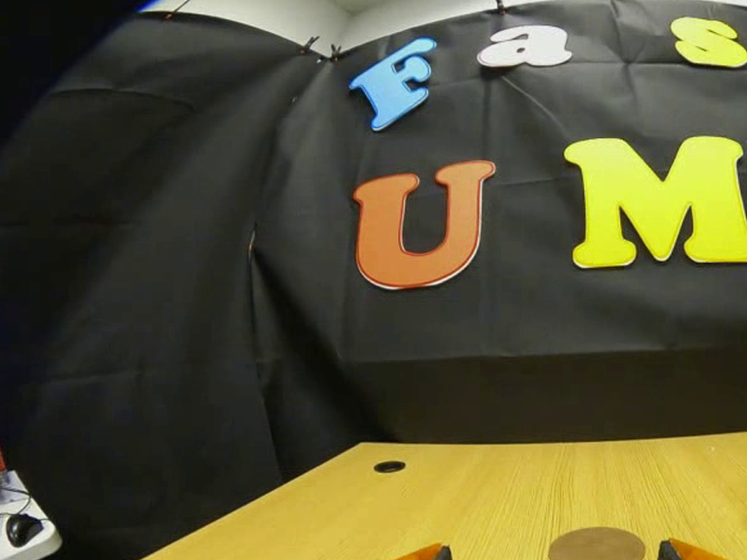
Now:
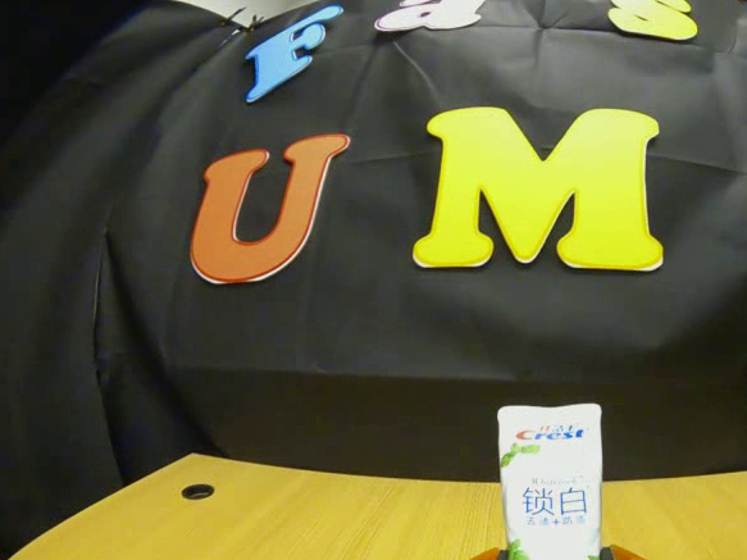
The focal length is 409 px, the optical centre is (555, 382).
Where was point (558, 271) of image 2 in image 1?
[686, 265]
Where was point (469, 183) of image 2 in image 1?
[609, 201]
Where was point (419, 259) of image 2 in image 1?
[579, 262]
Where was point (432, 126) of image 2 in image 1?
[568, 155]
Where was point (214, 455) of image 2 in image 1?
[383, 441]
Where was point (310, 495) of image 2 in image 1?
[500, 457]
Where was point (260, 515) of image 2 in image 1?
[460, 478]
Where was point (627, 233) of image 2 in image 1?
[734, 234]
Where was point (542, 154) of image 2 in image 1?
[661, 176]
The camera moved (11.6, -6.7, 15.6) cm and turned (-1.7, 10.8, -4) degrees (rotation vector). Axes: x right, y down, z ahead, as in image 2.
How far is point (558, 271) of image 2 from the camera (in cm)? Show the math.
Same point in image 1: (686, 265)
Lens distortion: too large to triangulate
Depth by eye ≈ 54.3 cm
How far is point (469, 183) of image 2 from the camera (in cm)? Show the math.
Same point in image 1: (609, 201)
Lens distortion: too large to triangulate
Depth by eye ≈ 50.8 cm
